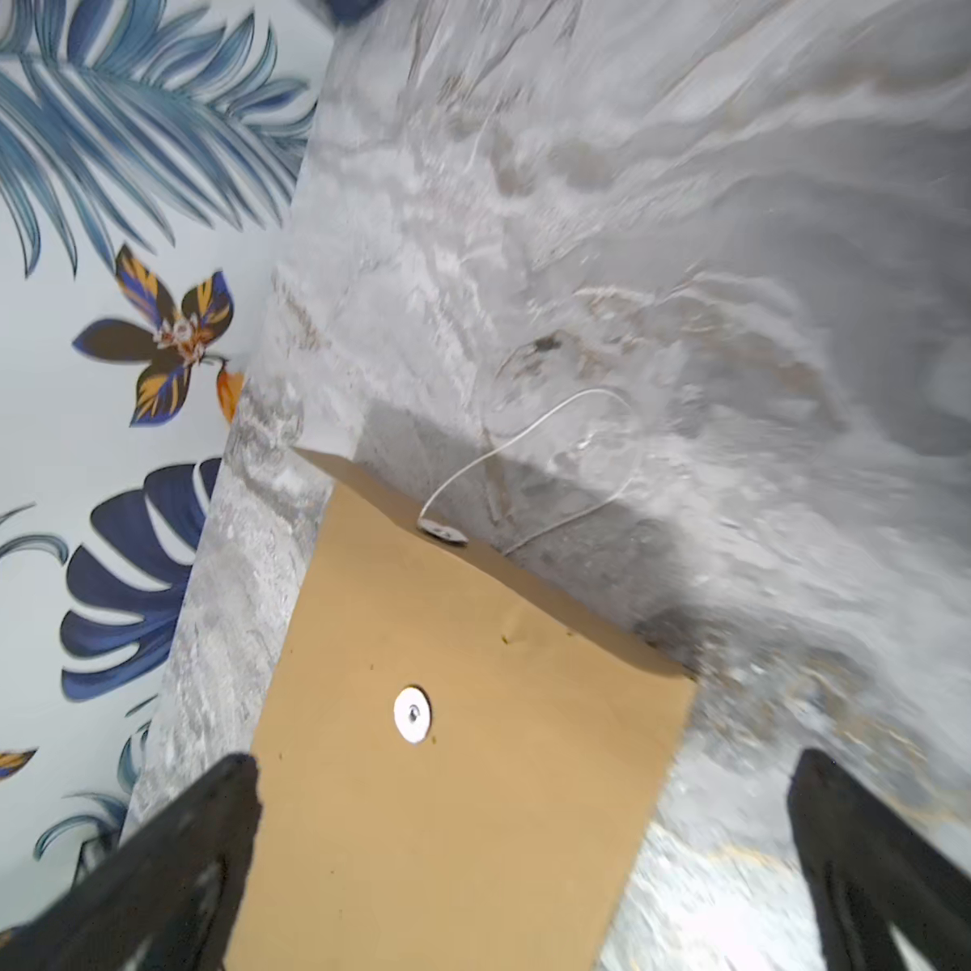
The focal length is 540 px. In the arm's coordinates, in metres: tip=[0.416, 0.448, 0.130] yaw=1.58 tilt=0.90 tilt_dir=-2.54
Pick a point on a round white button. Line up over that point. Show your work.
Round white button: at (414, 715)
Where the gripper would land: (730, 705)
Gap right in the picture ≈ -0.155 m
Gap up in the picture ≈ -0.017 m
Picture right, in the arm's axes = (cos(yaw), sin(yaw)) = (cos(1.58), sin(1.58)) = (-0.009, 1.000)
Picture up, in the arm's axes = (-sin(yaw), cos(yaw)) = (-1.000, -0.009)
Move = gap right × picture right + gap up × picture up = -0.155 × (-0.009, 1.000) + (-0.017) × (-1.000, -0.009) = (0.018, -0.155) m
Goal = tip + move = (0.416, 0.448) + (0.018, -0.155) = (0.434, 0.293) m
Distance to move = √(0.018² + (-0.155)²) = 0.156 m
Already lined up (within 0.02 m)? 0.156 ≥ 0.02, so no
